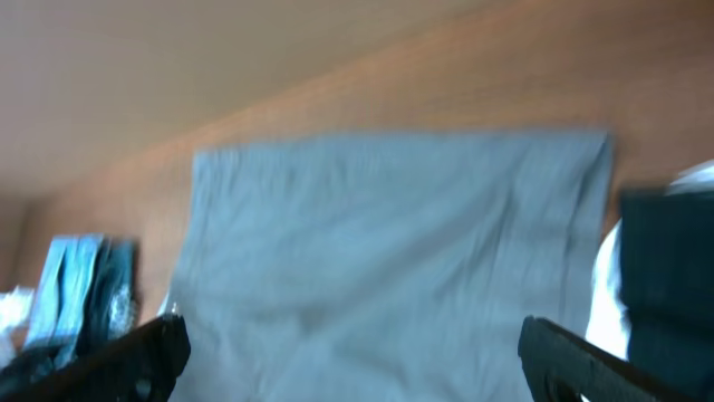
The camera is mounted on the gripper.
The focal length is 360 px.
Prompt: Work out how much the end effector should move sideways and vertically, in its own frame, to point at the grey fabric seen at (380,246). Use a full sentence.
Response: In the gripper's own frame, pointing the fingers straight at the grey fabric seen at (380,246) calls for a shift of 1.0 inches right and 5.0 inches down.

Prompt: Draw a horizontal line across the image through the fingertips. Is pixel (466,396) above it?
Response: No.

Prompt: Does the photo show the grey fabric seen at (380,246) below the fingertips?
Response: No.

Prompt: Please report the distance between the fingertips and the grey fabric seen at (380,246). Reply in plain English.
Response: Straight-line range from the fingertips to the grey fabric seen at (380,246): 11.1 inches.

